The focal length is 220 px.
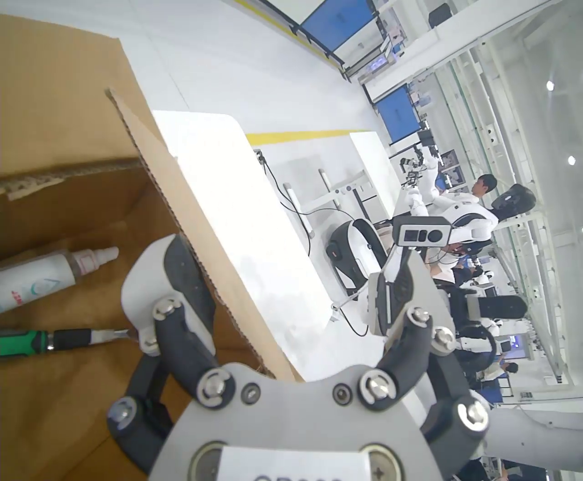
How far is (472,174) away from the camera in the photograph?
542.1 centimetres

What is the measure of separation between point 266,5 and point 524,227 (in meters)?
6.36

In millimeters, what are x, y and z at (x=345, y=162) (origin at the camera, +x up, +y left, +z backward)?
(1067, -665, -2965)

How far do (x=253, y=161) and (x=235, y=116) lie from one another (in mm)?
1296

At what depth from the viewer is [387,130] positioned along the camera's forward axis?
5717mm

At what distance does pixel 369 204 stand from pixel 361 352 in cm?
200.2

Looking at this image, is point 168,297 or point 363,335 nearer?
point 168,297

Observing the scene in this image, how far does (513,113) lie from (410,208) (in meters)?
5.38

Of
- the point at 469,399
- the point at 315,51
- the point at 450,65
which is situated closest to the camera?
the point at 469,399

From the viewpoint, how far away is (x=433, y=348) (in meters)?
0.08

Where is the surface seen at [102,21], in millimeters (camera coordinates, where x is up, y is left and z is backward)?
(1161, 1026, -999)

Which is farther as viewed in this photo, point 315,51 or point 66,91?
point 315,51

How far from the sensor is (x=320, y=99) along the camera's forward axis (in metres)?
2.99

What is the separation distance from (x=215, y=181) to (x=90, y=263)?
272mm

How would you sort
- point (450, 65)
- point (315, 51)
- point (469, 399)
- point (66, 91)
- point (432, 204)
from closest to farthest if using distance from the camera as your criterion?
point (469, 399)
point (66, 91)
point (432, 204)
point (315, 51)
point (450, 65)

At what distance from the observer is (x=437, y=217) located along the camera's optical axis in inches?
11.13

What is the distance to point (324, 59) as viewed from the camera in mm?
3772

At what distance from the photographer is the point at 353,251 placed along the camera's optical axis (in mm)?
1791

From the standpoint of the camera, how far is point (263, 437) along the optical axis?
0.05 meters

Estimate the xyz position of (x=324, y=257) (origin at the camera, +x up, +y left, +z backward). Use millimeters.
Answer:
(-141, -253, -1912)

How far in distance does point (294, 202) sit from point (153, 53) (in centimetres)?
128.4

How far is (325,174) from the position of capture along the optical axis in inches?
96.22

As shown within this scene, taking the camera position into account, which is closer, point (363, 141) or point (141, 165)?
point (141, 165)
